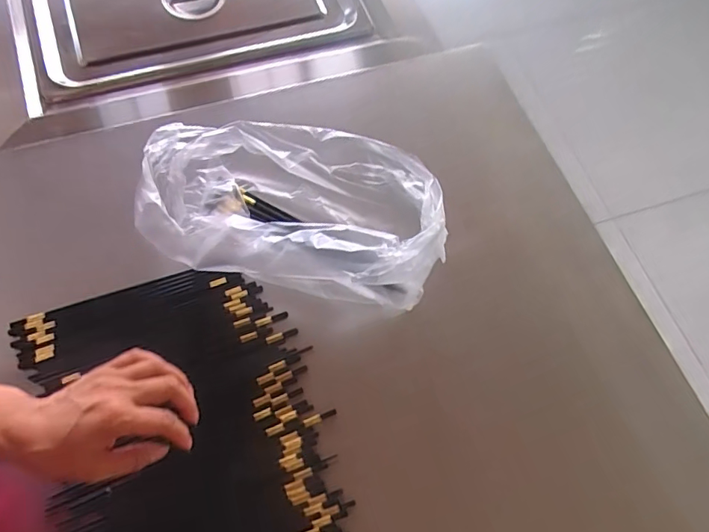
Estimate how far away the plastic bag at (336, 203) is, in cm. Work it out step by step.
Endpoints: (139, 181), (446, 234)
Actual size ≈ 36.6 cm
Size in pixels = sqrt((446 - 139)^2 + (234 - 181)^2) = 312 px
Focal length ≈ 510 px
Depth = focal length * actual size / size in pixels = 510 * 36.6 / 312 = 59.8 cm
